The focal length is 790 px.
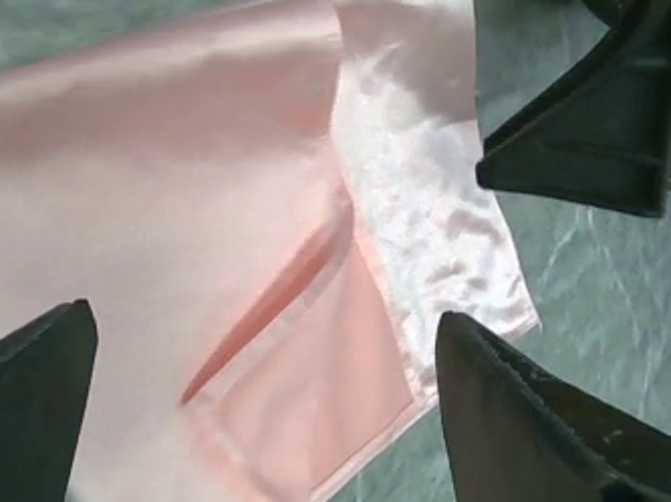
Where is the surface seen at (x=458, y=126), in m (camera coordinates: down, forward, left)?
(-0.072, 0.454, -0.070)

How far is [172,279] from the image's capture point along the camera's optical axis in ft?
1.097

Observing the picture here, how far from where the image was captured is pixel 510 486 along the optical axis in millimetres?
100

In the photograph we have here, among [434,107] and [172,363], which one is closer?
[172,363]

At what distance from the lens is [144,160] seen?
0.319 m

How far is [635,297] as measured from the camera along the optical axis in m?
0.588

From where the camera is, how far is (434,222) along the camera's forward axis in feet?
1.456

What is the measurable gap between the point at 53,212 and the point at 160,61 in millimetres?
71

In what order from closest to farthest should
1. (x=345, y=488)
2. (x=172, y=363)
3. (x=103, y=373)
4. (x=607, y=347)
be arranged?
(x=103, y=373) < (x=172, y=363) < (x=345, y=488) < (x=607, y=347)

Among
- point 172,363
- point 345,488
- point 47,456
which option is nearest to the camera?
point 47,456

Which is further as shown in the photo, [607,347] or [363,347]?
[607,347]

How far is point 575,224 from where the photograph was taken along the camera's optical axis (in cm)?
53.6

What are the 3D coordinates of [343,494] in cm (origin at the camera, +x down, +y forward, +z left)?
(12.4, 40.4, -0.4)

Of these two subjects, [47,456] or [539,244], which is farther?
[539,244]

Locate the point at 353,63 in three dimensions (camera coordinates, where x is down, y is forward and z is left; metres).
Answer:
(-0.096, 0.403, -0.009)

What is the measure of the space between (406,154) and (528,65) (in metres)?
0.128

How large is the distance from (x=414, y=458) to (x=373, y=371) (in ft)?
0.200

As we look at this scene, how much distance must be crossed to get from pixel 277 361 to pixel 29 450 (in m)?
0.260

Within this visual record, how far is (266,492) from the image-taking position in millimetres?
367

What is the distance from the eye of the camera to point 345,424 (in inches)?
15.73

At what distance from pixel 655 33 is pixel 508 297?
20.4 centimetres

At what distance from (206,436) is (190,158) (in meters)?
0.121

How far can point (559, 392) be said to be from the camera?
0.341ft
